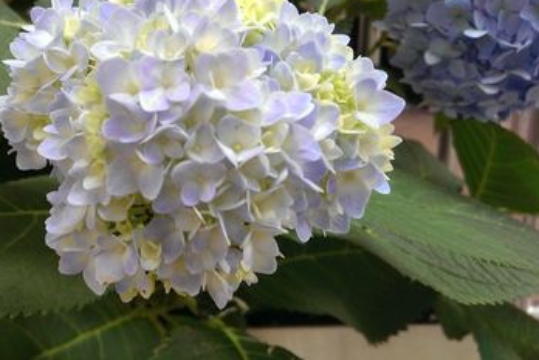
Q: For this image, determine the depth of the green leaf at (x=341, y=287). Report lengths in mm. No need to be exact.
A: 594 millimeters
Q: How far from the camera would you say the point at (x=163, y=213) is in mm? No need to be exact.
A: 408 millimeters
Q: Given the point at (x=288, y=290) and the pale lavender floret at (x=186, y=135), return the one farther from the camera.
A: The point at (x=288, y=290)
Q: How far is the point at (x=120, y=16) from me, looking through this camera in mm? No need to be exact.
A: 413 millimeters
